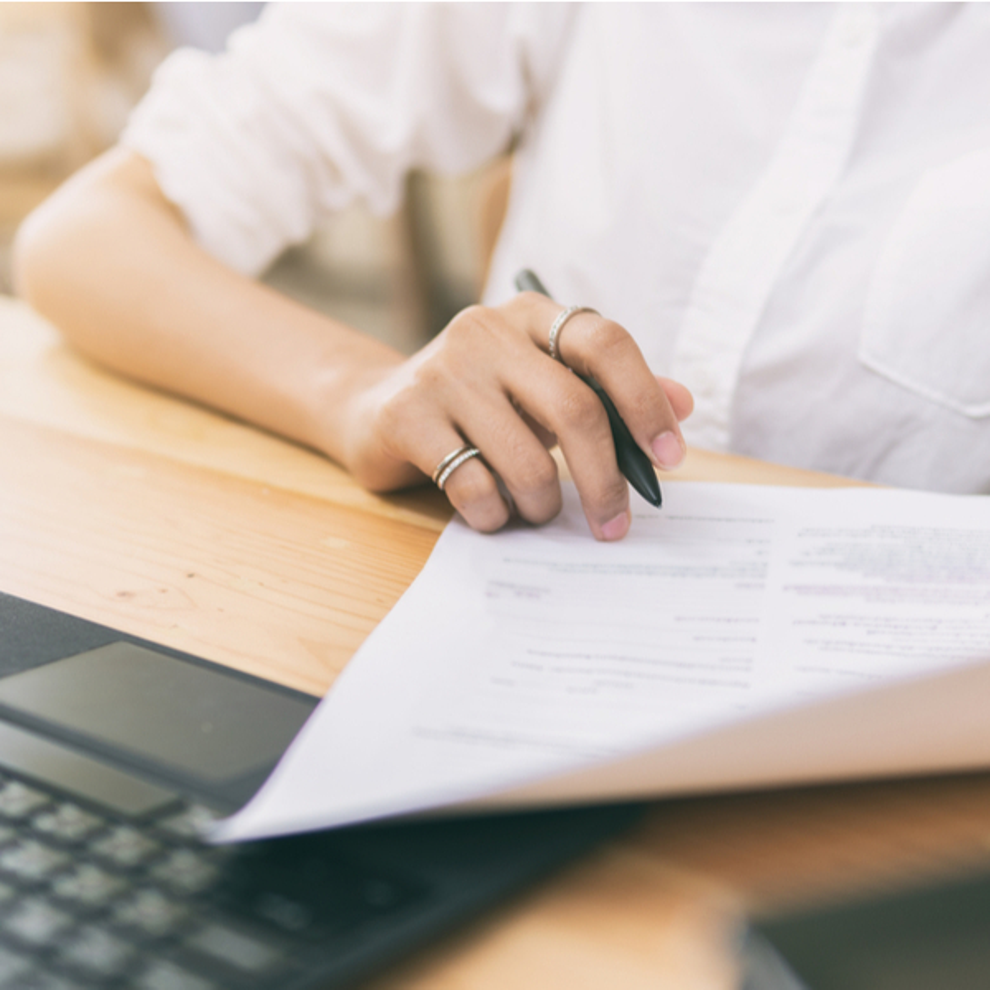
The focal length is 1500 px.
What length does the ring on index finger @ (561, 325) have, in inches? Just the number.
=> 0.8
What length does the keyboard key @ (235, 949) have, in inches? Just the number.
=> 0.9
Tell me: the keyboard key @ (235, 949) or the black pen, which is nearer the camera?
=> keyboard key
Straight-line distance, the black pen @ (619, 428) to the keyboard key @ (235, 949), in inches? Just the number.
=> 10.1
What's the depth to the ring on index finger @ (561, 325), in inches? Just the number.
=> 22.3
